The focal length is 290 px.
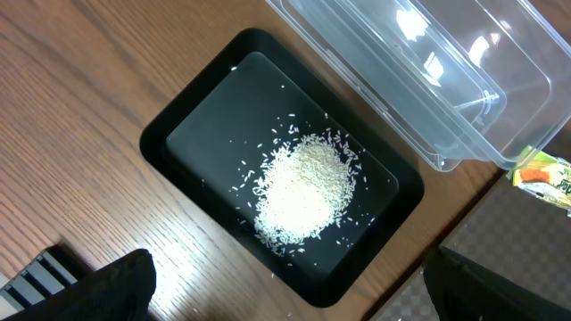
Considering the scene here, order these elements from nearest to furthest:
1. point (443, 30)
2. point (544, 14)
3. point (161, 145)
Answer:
1. point (161, 145)
2. point (443, 30)
3. point (544, 14)

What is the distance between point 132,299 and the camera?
83 millimetres

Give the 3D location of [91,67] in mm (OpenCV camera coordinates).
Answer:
(-227, -108, 332)

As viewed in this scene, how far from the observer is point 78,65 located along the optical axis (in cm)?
33.0

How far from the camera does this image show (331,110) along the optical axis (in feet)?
1.16

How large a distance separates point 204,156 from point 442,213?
30.4 cm

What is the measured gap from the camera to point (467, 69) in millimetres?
367

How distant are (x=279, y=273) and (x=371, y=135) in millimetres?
199

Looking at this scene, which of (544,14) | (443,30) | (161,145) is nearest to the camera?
(161,145)

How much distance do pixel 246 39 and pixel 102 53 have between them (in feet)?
0.55

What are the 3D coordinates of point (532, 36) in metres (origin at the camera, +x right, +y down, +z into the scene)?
(0.248, -0.127, 0.291)

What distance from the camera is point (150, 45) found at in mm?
340

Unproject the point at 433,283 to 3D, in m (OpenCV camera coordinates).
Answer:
(0.047, 0.039, 0.092)

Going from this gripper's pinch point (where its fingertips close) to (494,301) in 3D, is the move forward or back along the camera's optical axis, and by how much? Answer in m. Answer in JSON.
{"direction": "back", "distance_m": 0.030}

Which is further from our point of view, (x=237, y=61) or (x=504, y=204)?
(x=504, y=204)

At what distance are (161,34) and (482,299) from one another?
0.38m

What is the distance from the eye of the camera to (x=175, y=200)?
13.14 inches

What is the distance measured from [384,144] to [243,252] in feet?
0.71

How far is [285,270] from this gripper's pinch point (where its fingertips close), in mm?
264

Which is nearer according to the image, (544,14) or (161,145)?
(161,145)

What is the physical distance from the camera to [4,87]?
1.053 ft

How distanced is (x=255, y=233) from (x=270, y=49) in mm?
220

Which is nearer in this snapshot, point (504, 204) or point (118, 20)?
point (118, 20)

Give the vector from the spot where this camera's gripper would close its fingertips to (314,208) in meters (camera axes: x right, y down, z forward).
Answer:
(0.033, 0.023, 0.252)

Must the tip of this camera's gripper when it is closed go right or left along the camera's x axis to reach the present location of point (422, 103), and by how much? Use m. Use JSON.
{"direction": "right", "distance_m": 0.136}

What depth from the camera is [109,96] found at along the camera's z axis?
332 mm

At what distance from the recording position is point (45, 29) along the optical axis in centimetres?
32.9
